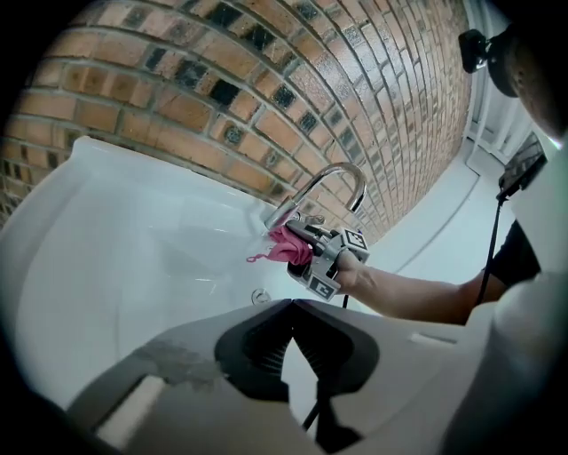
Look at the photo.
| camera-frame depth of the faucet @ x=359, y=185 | 216 millimetres |
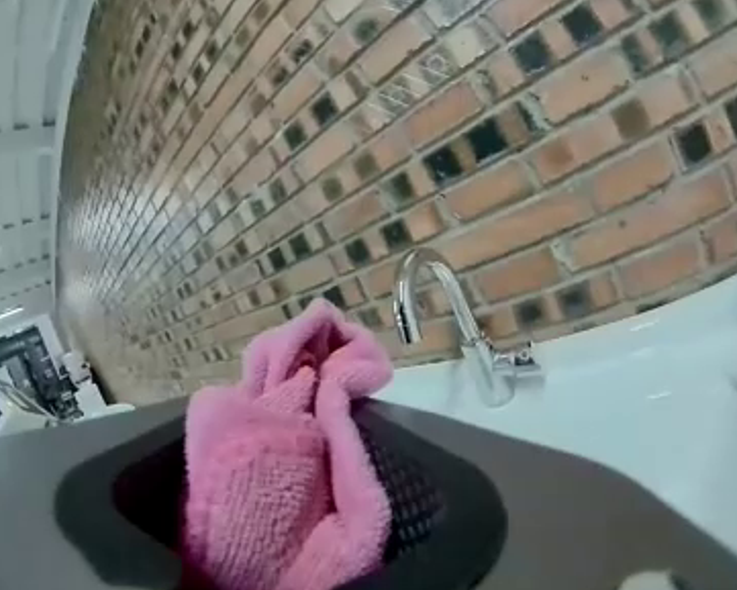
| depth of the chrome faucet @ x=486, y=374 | 424 millimetres |
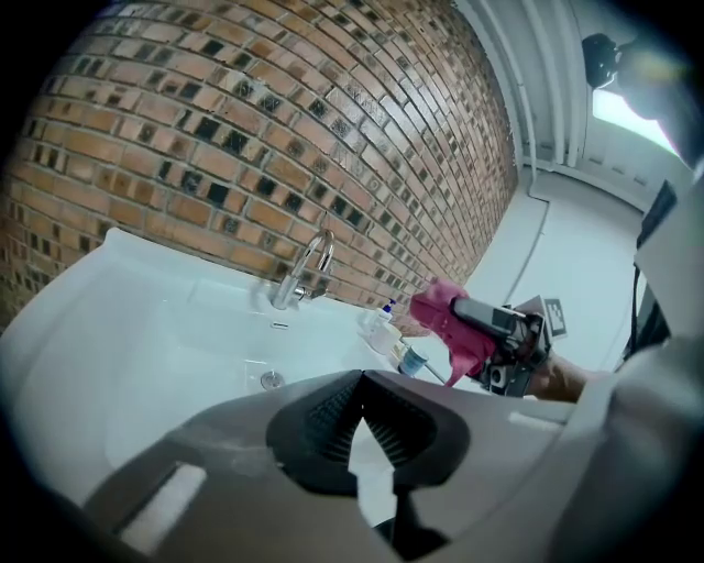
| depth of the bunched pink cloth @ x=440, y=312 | 192 millimetres |
